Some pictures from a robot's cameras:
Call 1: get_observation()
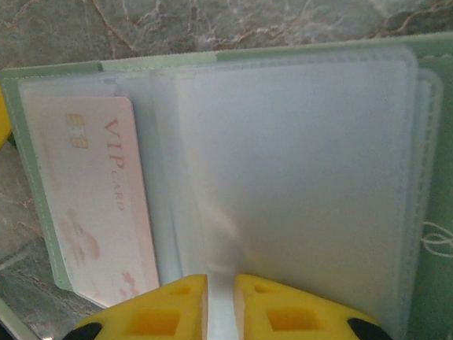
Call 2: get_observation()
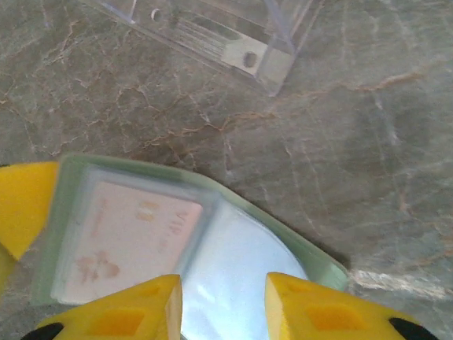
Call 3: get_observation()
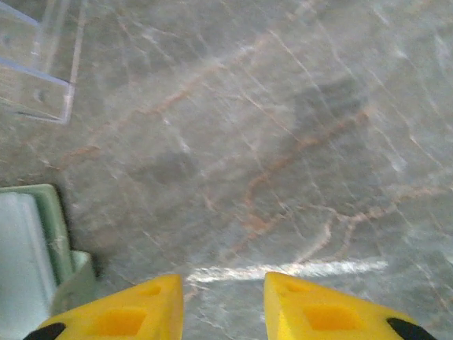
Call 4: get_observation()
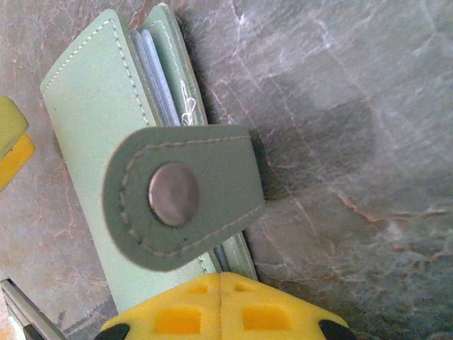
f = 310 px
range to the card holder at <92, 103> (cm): 10.6
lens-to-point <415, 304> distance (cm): 6.2
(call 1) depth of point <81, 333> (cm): 6.0
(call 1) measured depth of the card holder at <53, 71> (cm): 11.5
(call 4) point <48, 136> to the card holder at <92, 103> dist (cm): 11.6
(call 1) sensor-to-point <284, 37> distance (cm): 6.7
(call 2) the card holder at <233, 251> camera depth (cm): 16.6
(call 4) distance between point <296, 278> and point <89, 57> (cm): 9.4
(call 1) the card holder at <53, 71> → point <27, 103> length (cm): 1.6
